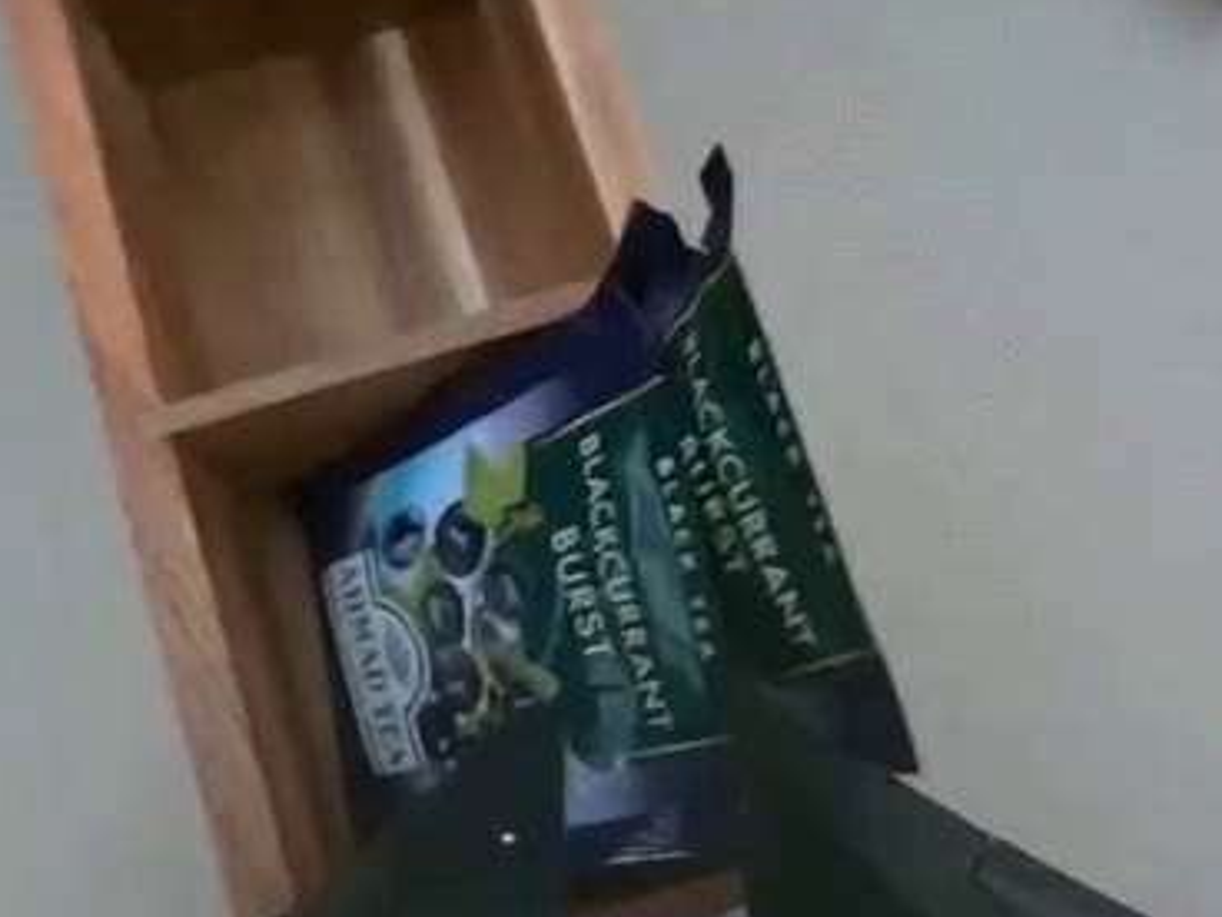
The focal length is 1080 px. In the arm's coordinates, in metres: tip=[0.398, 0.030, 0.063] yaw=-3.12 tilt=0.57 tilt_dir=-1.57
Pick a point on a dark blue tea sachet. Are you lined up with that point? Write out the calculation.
Dark blue tea sachet: at (602, 579)
Spot straight below the gripper: (650, 756)
Gap right in the image ≈ -0.006 m
Gap up in the image ≈ 0.020 m
Image right, in the arm's axes = (cos(yaw), sin(yaw)) = (cos(-3.12), sin(-3.12)) = (-1.000, -0.022)
Image up, in the arm's axes = (-sin(yaw), cos(yaw)) = (0.022, -1.000)
Move = gap right · image right + gap up · image up = -0.006 · (-1.000, -0.022) + 0.020 · (0.022, -1.000) = (0.006, -0.020) m
Goal = tip + move = (0.398, 0.030) + (0.006, -0.020) = (0.404, 0.010) m
Distance to move = √(0.006² + (-0.020)²) = 0.021 m
Lined up (within 0.02 m)? 0.021 ≥ 0.02, so no
